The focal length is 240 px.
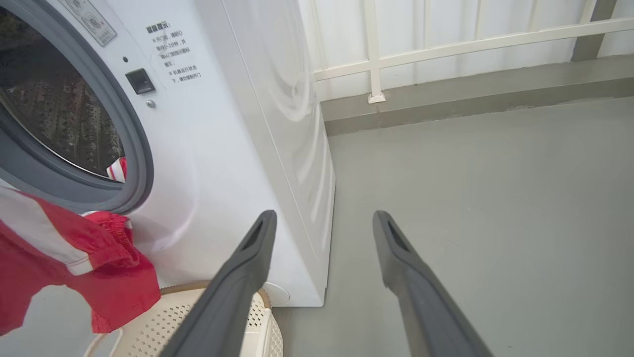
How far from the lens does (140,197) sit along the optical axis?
1.059ft

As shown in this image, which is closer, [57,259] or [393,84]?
[57,259]

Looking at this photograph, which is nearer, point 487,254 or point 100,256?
point 100,256

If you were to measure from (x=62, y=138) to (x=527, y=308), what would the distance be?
2.763 feet

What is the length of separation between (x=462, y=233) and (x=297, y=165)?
37.4 centimetres

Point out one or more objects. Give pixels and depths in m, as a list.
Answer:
- white railing [446, 47]: 0.809 m

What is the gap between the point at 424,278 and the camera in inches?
2.70

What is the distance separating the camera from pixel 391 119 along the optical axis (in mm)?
849

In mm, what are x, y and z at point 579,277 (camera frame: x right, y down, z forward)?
(431, 162, 374)

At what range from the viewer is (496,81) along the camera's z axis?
2.680 feet

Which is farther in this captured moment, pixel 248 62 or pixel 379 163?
pixel 379 163

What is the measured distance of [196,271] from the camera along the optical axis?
0.401m

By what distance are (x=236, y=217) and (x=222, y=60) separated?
180 millimetres

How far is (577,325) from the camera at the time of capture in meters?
0.328

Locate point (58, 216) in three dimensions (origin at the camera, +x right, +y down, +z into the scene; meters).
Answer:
(-0.257, 0.039, 0.232)

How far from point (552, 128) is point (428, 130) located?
12.79 inches

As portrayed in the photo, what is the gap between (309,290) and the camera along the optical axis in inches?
15.83

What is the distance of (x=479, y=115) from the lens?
0.778 meters
